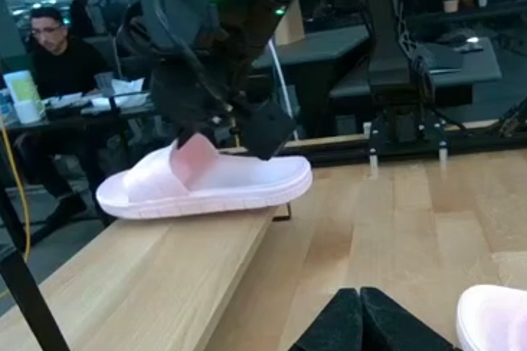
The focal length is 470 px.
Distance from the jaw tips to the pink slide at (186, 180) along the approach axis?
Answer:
Around 412 mm.
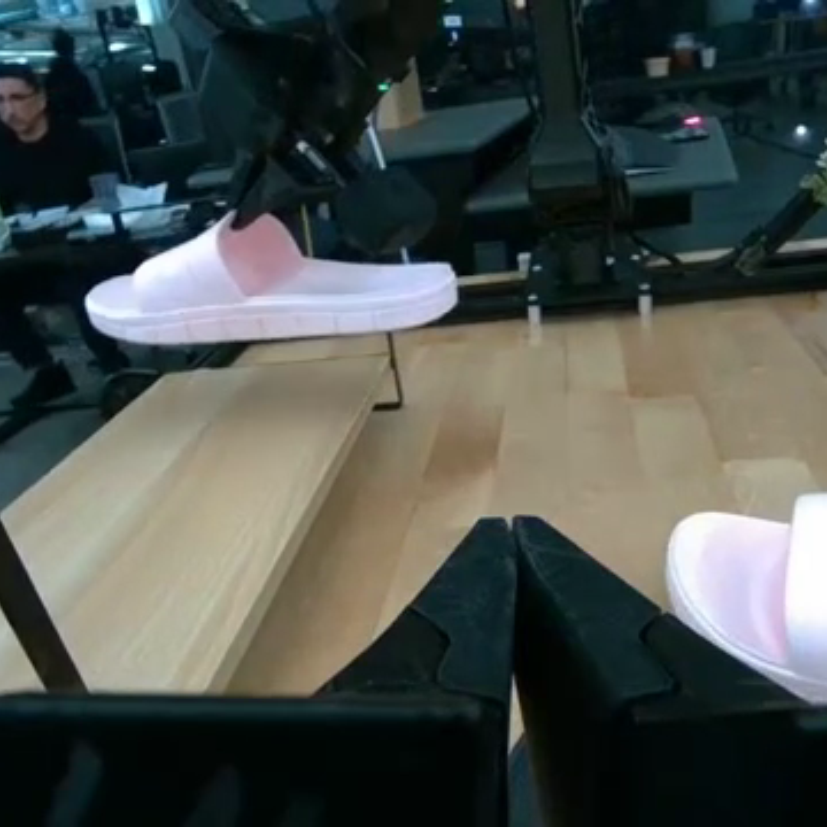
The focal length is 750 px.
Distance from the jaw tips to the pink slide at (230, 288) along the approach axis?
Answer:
Around 378 mm.
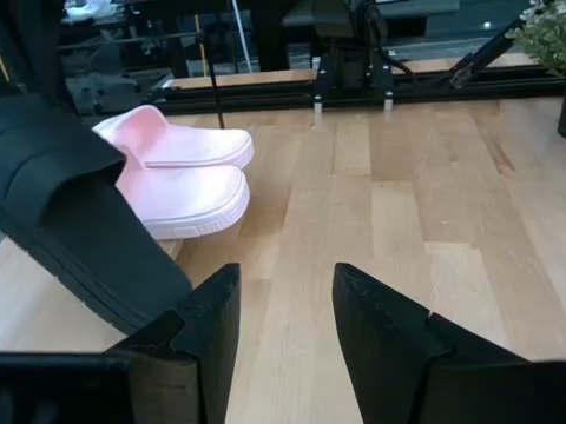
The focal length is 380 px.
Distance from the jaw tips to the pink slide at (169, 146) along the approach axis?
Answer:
Around 368 mm.
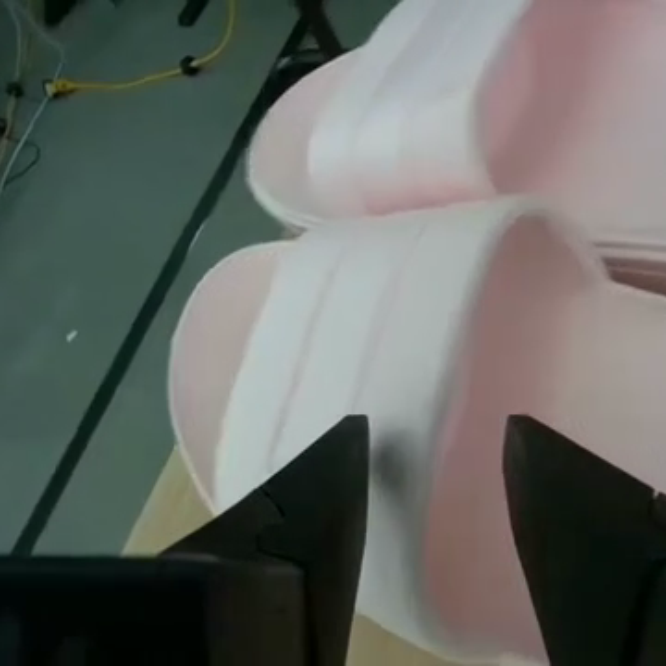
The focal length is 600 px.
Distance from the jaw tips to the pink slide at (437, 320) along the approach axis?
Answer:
Around 9 mm.
